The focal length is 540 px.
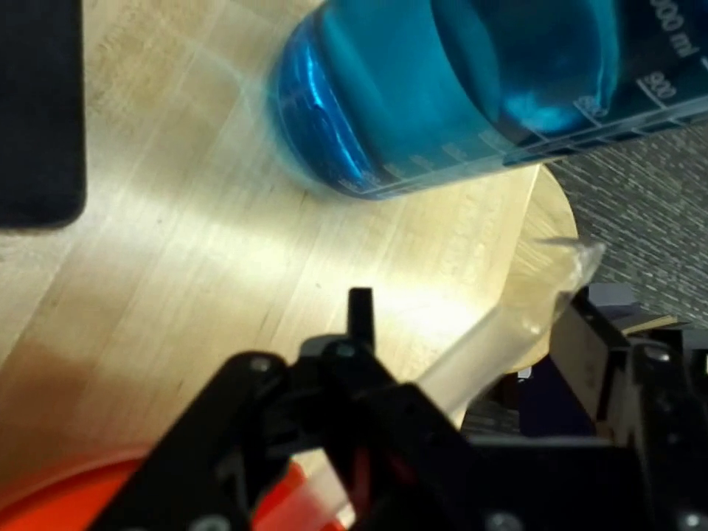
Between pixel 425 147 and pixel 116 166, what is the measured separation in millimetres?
116

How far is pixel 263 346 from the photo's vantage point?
235 millimetres

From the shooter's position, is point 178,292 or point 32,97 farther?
point 178,292

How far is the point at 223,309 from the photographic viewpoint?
0.23 meters

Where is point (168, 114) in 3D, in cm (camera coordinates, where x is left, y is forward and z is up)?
(7.4, 21.8, 6.0)

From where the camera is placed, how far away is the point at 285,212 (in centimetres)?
24.3

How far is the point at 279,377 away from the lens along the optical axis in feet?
0.37

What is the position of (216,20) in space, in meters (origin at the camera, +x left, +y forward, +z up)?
(0.058, 0.230, 0.103)

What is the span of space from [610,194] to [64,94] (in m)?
1.85

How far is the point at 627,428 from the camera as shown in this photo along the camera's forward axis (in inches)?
4.03

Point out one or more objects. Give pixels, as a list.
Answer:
- bowl (76,495)
- translucent straw (481,361)

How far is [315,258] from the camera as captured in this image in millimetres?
251

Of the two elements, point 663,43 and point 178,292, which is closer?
point 663,43

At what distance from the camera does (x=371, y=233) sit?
26.9 centimetres

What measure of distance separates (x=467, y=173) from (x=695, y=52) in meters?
0.09

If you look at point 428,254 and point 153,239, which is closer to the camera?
point 153,239

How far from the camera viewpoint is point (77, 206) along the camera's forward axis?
18.6 centimetres

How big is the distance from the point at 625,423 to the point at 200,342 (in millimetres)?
163
